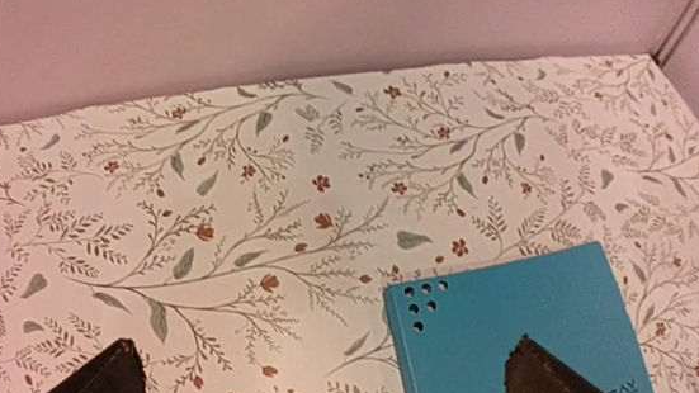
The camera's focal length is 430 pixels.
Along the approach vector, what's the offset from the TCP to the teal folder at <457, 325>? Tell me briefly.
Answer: The gripper's remaining advance to be level with the teal folder at <457, 325> is 16.6 cm.
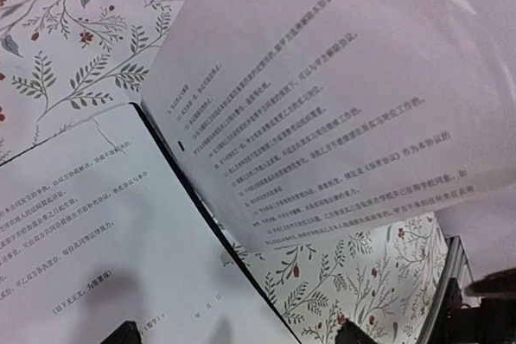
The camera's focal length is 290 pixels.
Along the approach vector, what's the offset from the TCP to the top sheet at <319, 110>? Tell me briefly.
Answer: The gripper's remaining advance to be level with the top sheet at <319, 110> is 6.3 cm.
